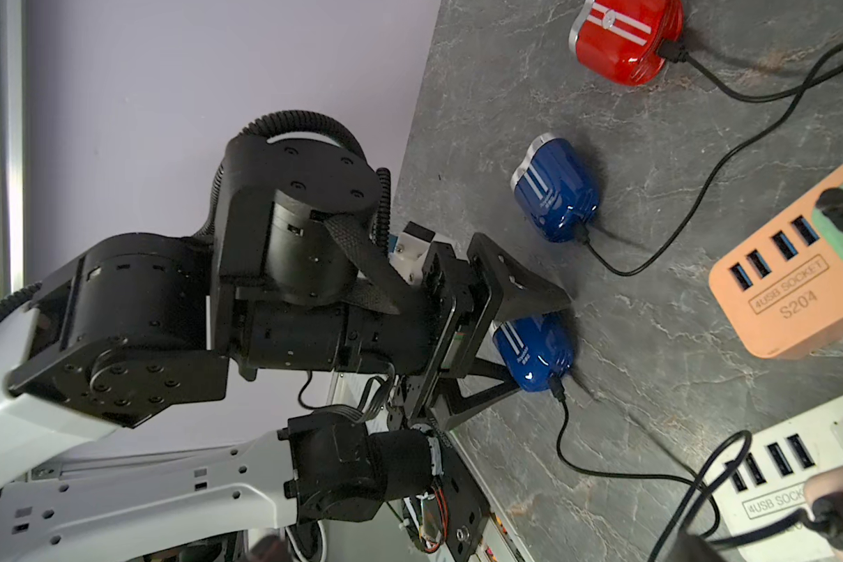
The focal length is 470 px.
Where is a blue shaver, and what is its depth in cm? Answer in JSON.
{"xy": [553, 186], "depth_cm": 32.6}
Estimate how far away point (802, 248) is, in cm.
19.9
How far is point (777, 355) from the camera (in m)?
0.207
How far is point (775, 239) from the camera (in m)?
0.210
